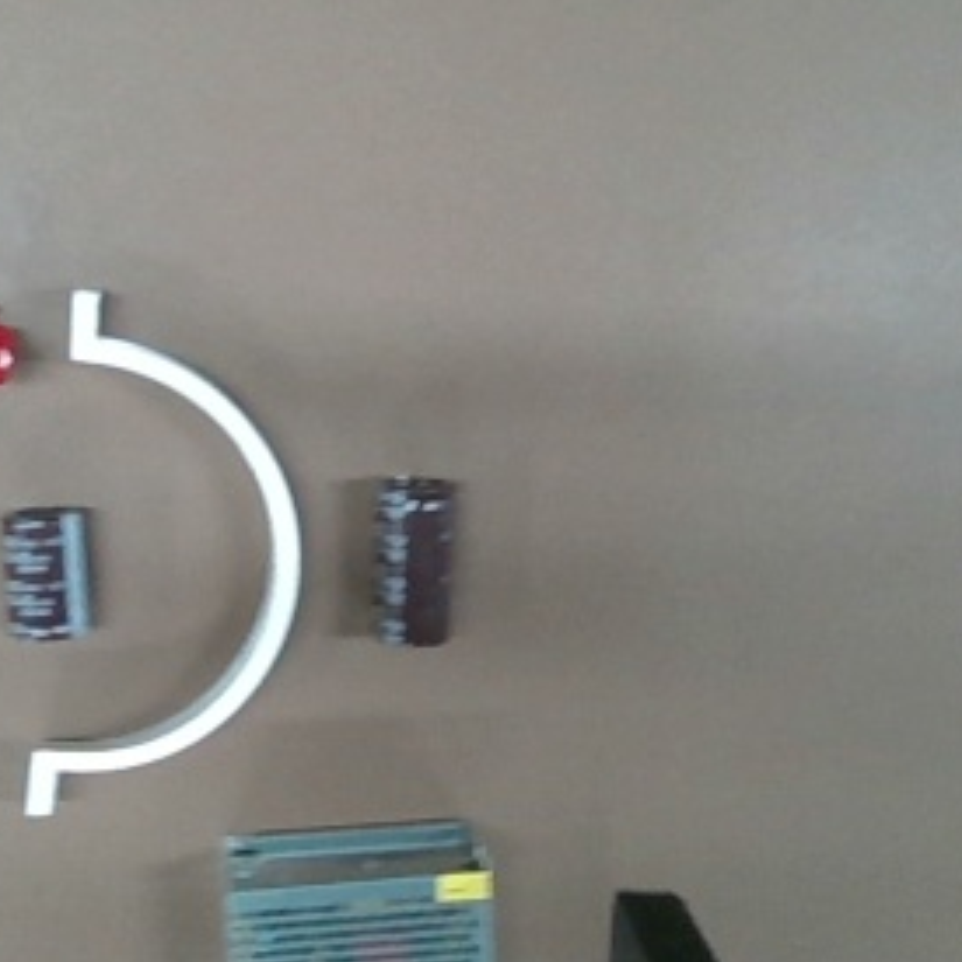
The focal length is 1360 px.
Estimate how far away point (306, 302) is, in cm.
52.0
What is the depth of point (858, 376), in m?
0.545
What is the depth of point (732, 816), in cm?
56.1
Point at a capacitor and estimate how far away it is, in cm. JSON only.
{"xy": [47, 540], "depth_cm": 49.5}
